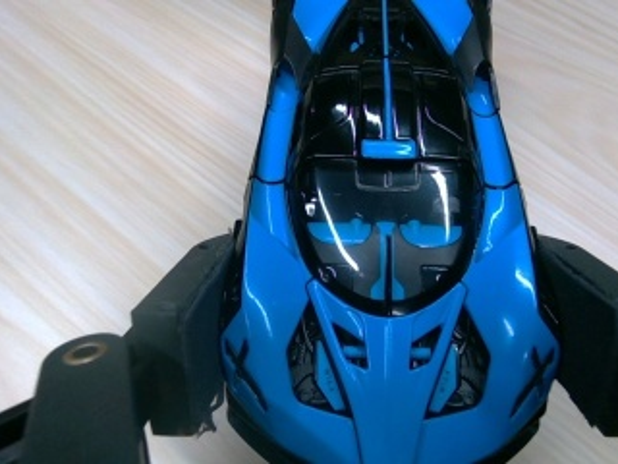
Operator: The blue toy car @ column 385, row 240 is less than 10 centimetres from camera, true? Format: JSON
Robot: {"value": true}
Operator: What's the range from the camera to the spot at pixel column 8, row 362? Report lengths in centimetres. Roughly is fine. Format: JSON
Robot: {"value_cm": 13}
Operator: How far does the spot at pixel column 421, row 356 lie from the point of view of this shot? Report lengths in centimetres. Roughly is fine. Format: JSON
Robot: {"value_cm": 7}
